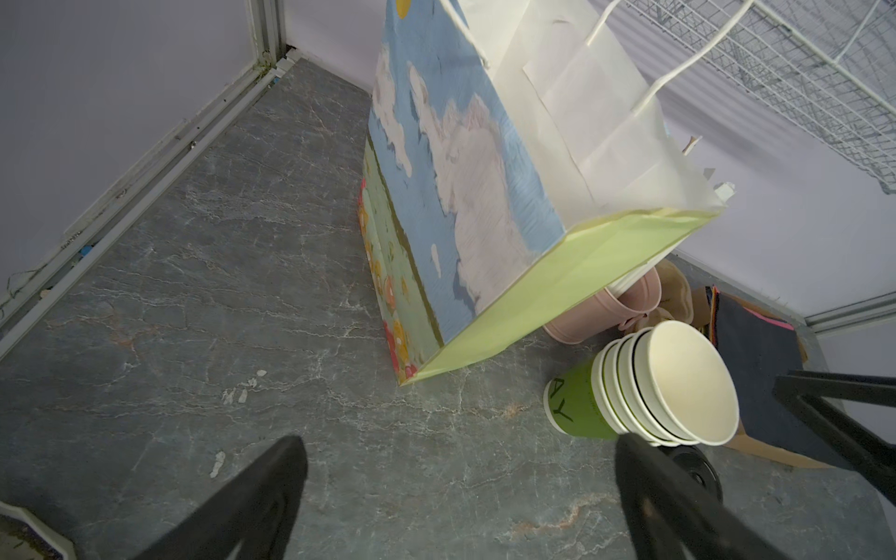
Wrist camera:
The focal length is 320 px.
<question>The bag @ 511,206 stays put; to reach it, must the bottom green cup move farther from the camera or closer to it?
[A] farther
[B] closer</question>
<answer>B</answer>
<question>Which vertical direction in the image is the bottom green cup from the bag @ 511,206? Choose up or down.
[A] up
[B] down</question>
<answer>B</answer>
<question>gripper needs to avoid the bottom green cup — move left or right?
[A] left
[B] right</question>
<answer>A</answer>
<question>Looking at the picture, are the fingertips to the right or to the left of the bag @ 511,206?
[A] left
[B] right</question>
<answer>A</answer>
